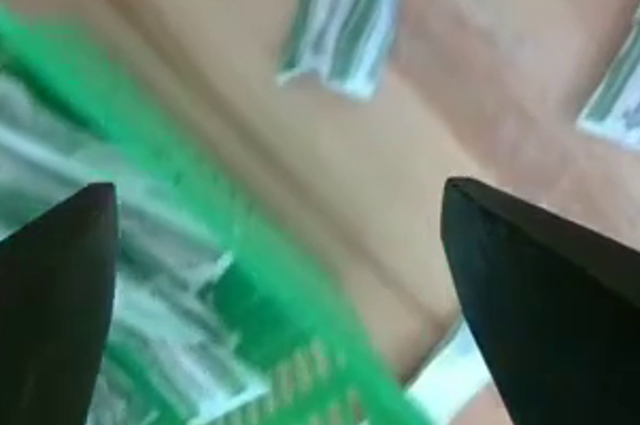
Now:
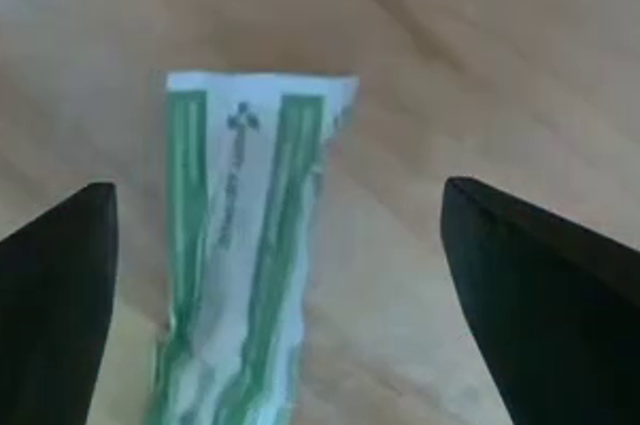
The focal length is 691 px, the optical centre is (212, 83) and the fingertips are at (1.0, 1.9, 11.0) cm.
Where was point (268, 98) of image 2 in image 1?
out of view
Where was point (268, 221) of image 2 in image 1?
out of view
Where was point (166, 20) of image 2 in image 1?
out of view
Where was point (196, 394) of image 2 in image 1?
[329, 8]
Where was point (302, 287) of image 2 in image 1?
out of view
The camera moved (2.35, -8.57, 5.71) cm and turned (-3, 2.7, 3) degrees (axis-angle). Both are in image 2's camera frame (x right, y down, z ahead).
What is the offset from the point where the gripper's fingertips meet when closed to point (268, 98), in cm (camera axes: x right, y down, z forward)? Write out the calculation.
In image 1: out of view, so can't triangulate
Depth by eye ≈ 10.1 cm
Right of the camera = (x - centre x) · depth / focal length = (268 - 212) · 10.1 / 691 = 0.8 cm
Down from the camera = (y - centre y) · depth / focal length = (98 - 83) · 10.1 / 691 = 0.2 cm
Offset = (right, down, depth) - fingertips = (0.8, 0.2, 10.1) - (1.0, 1.9, 11.0) = (-0.2, -1.7, -0.9) cm
Between the fingers? no
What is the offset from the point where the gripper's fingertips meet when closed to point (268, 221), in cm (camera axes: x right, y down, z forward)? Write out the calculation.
In image 1: out of view, so can't triangulate
Depth by eye ≈ 11.0 cm
Right of the camera = (x - centre x) · depth / focal length = (268 - 212) · 11.0 / 691 = 0.9 cm
Down from the camera = (y - centre y) · depth / focal length = (221 - 83) · 11.0 / 691 = 2.2 cm
Offset = (right, down, depth) - fingertips = (0.9, 2.2, 11.0) - (1.0, 1.9, 11.0) = (-0.1, 0.3, 0.0) cm
Between the fingers? yes
